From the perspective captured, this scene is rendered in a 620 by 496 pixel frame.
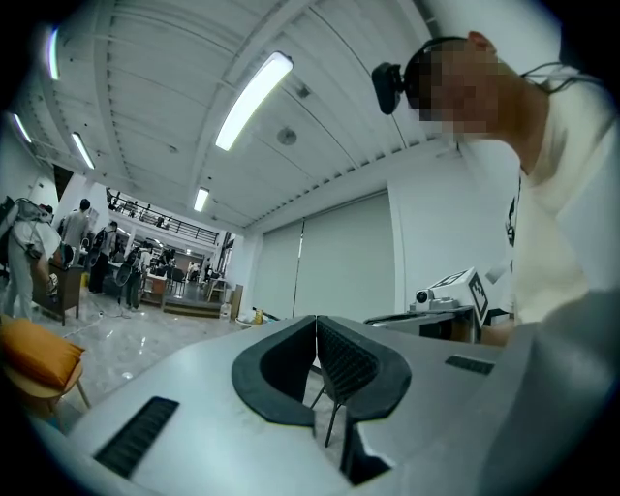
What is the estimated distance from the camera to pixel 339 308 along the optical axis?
72.07 inches

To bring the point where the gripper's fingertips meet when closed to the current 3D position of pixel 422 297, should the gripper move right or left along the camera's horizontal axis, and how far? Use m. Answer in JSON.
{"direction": "right", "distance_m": 0.154}

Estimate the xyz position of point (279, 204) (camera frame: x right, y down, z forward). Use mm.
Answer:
(-704, -895, 3050)

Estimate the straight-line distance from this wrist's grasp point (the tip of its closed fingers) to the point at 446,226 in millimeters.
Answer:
1661

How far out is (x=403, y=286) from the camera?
49.45 inches

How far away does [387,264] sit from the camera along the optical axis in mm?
1590

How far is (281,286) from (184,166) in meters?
2.750

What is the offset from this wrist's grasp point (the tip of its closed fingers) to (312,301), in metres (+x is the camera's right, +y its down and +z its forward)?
(-0.005, 0.797, 2.051)

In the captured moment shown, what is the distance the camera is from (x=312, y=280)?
90.13 inches

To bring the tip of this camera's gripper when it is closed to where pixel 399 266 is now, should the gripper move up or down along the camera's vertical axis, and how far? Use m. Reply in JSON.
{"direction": "down", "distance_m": 0.153}

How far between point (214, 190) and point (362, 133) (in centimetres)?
275.6

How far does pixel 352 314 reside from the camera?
1.693 metres

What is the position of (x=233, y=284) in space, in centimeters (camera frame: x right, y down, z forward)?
(-224.4, 109.2, 384.8)

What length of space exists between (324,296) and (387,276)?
3.056 ft

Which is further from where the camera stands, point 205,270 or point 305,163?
point 205,270

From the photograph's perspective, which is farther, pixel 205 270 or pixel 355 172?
pixel 205 270

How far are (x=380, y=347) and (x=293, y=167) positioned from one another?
235.7cm

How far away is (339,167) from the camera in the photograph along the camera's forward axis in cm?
198.9

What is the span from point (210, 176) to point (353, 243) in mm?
2639

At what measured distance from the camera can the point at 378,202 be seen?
192.2 centimetres

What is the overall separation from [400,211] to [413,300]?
965mm

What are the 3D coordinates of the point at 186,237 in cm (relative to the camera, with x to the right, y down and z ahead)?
(-372.1, -25.3, 356.1)

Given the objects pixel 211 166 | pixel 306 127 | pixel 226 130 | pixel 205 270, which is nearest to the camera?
pixel 226 130

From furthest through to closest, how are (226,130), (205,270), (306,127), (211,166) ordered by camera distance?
(205,270), (211,166), (306,127), (226,130)

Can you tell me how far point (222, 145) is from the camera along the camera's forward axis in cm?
123.3

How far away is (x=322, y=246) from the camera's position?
2376 millimetres

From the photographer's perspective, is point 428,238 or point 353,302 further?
point 353,302
